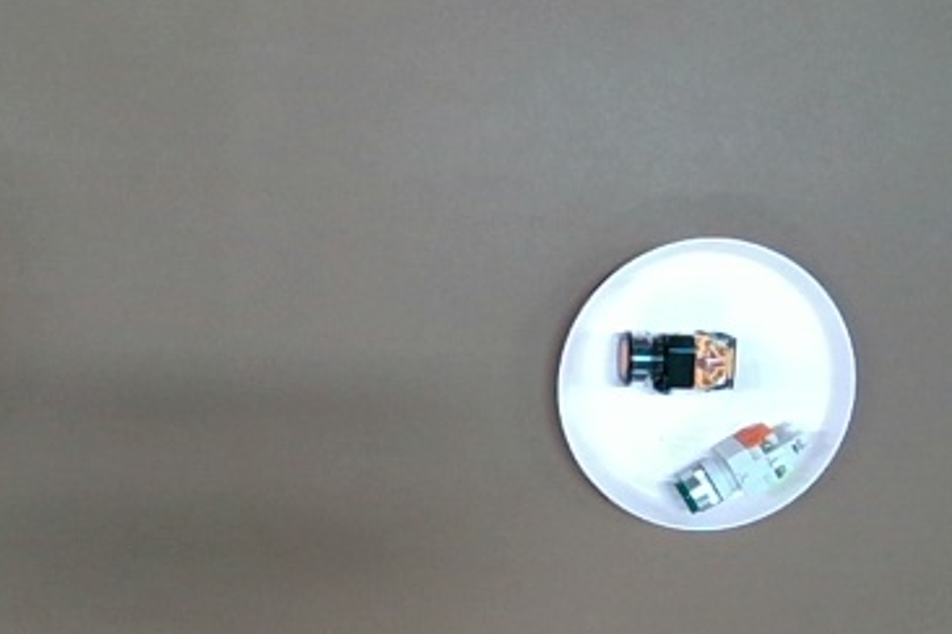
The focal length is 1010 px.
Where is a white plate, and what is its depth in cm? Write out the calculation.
Location: (635, 437)
Edge pixels: (557, 384), (854, 384)
Apparent size = 854 - 557 = 297 px
Actual size ≈ 18.6 cm
Distance = focal length * actual size / apparent size = 1010 * 18.6 / 297 = 63.3 cm
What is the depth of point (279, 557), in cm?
67.1
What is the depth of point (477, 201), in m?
0.630
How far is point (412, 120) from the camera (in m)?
0.624
